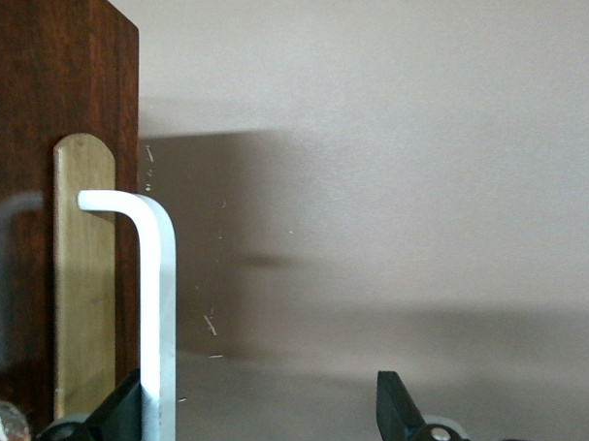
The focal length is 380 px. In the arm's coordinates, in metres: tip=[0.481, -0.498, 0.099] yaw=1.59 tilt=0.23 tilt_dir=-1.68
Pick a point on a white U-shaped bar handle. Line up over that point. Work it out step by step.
White U-shaped bar handle: at (150, 218)
Spot straight below the gripper: (311, 314)
Error right in the image ~ -0.029 m
Error up in the image ~ 0.071 m
Image right, in the arm's axes = (cos(yaw), sin(yaw)) = (cos(1.59), sin(1.59)) = (-0.019, 1.000)
Image up, in the arm's axes = (-sin(yaw), cos(yaw)) = (-1.000, -0.019)
Move = error right * image right + error up * image up = -0.029 * (-0.019, 1.000) + 0.071 * (-1.000, -0.019) = (-0.070, -0.030) m
Target = tip + move = (0.481, -0.498) + (-0.070, -0.030) = (0.411, -0.528) m
Distance to move = sqrt((-0.070)**2 + (-0.030)**2) = 0.076 m
Lined up to begin with (within 0.02 m)? 0.076 >= 0.02, so no
